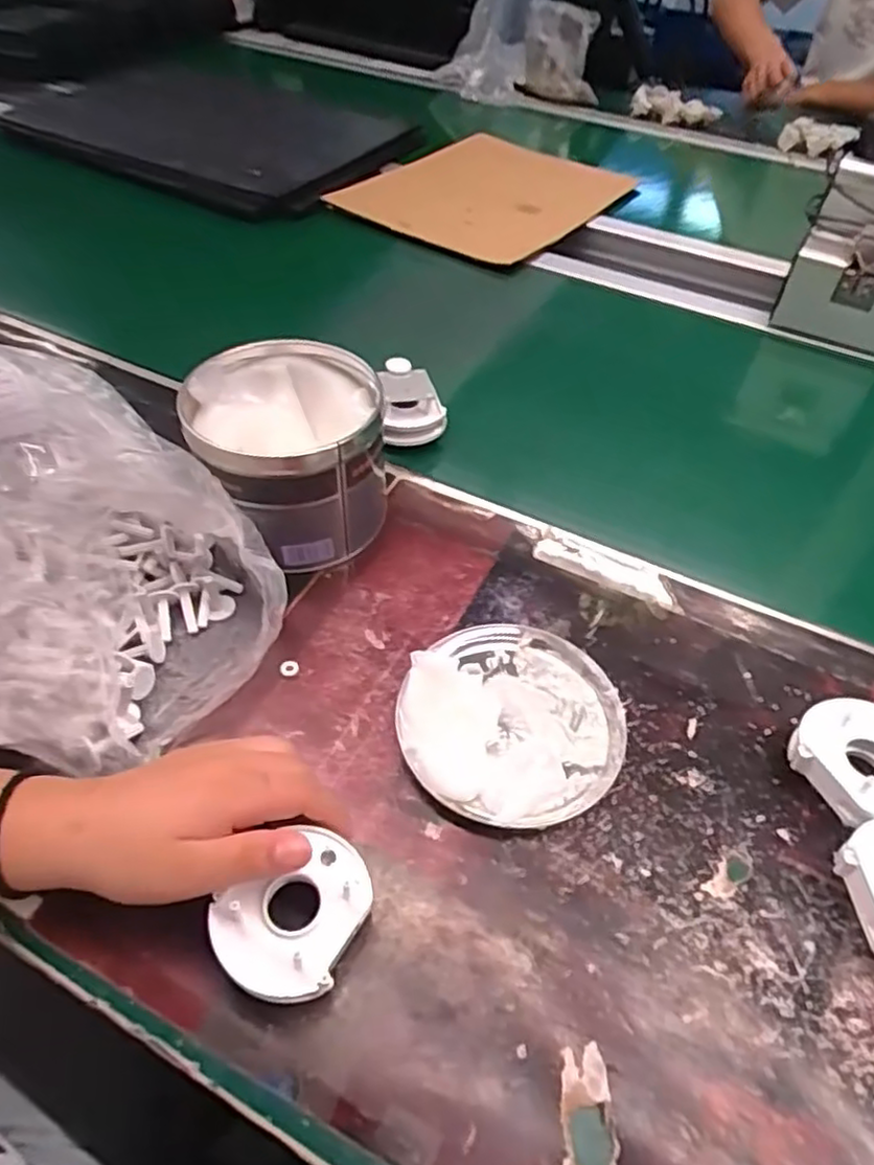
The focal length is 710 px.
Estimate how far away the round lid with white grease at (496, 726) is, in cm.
41.4
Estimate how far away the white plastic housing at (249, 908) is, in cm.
32.5
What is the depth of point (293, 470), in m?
0.446
